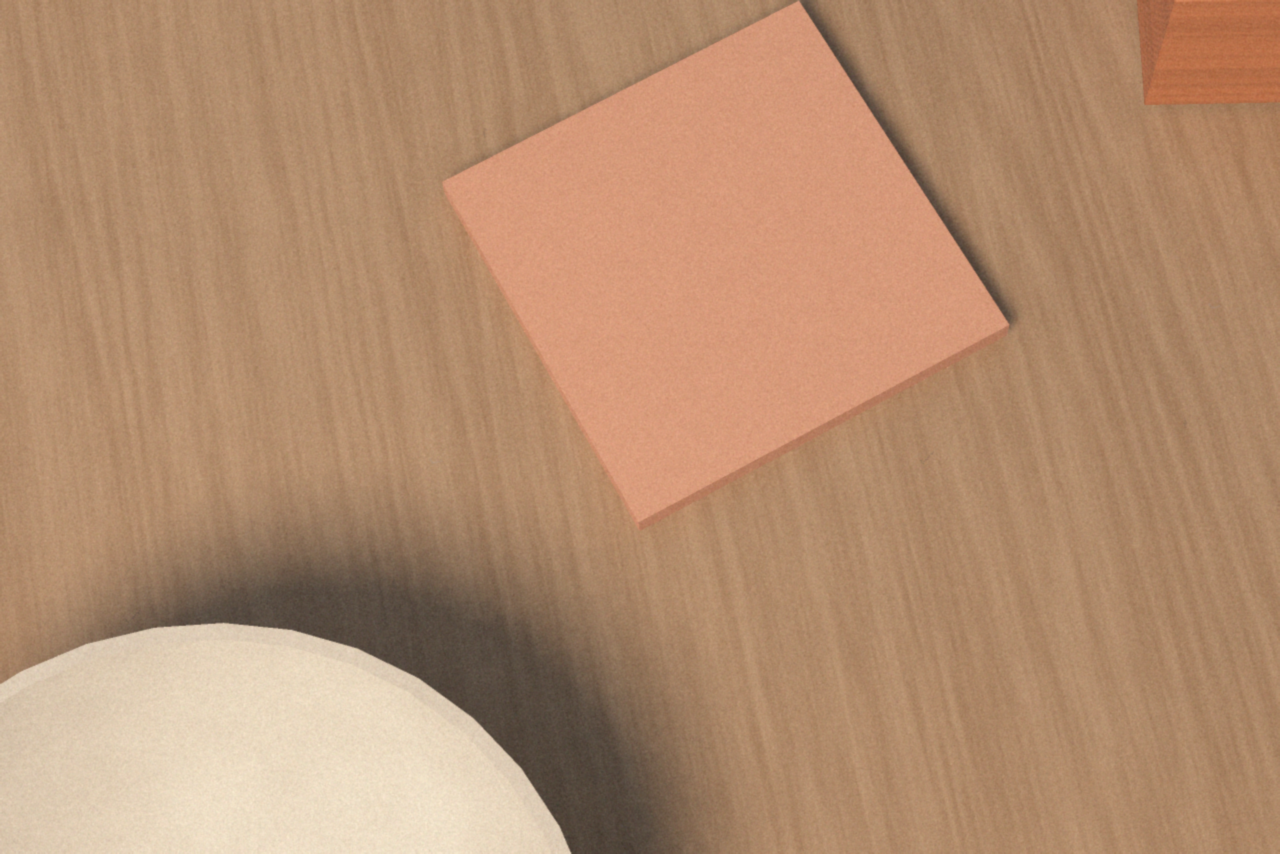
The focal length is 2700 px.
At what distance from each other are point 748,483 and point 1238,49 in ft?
0.424

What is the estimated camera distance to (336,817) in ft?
1.645

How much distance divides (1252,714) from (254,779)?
0.618 ft

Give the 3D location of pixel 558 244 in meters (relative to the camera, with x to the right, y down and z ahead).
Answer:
(-0.016, -0.037, 0.546)

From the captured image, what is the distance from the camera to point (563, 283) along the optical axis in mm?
543

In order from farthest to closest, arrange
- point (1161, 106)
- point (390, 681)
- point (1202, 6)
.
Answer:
point (1161, 106) > point (1202, 6) > point (390, 681)

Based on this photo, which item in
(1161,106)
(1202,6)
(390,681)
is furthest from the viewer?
(1161,106)

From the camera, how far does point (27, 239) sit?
1.828 feet

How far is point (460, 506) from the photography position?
20.99 inches

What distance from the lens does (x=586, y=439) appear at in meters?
0.537

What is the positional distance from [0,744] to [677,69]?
7.62 inches

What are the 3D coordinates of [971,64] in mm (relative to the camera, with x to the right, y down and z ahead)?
(69, -75, 562)

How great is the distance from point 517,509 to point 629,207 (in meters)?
0.066

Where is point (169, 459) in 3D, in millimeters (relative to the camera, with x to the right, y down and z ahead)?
(-94, 6, 539)

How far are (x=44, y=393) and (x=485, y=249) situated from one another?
0.094m

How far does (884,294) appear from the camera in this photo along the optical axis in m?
0.539

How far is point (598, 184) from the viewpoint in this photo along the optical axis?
550 millimetres

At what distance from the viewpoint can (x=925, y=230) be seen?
1.783 ft

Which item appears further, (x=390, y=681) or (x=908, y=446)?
(x=908, y=446)

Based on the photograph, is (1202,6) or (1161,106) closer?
(1202,6)

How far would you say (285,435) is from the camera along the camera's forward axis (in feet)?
1.771

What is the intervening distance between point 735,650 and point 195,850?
10.9cm
